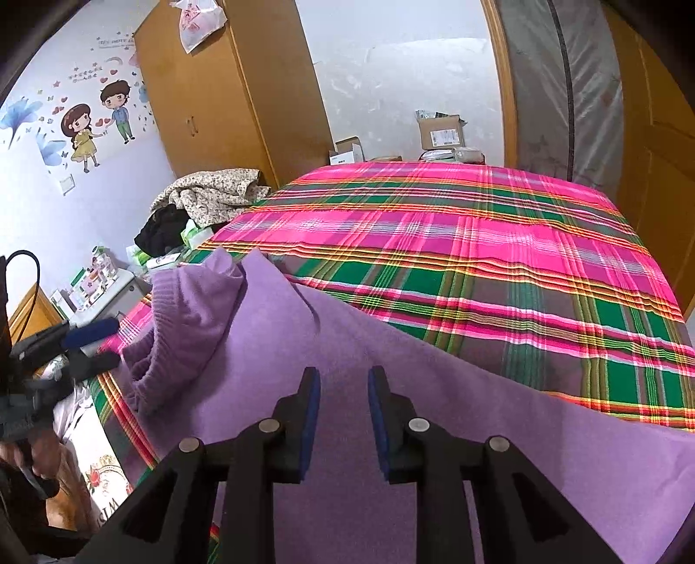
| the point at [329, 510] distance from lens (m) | 0.114 |
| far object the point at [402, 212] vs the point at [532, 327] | point at [402, 212] |
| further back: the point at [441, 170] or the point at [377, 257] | point at [441, 170] |
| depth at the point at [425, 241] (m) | 0.297 |
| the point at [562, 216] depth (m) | 0.287 |
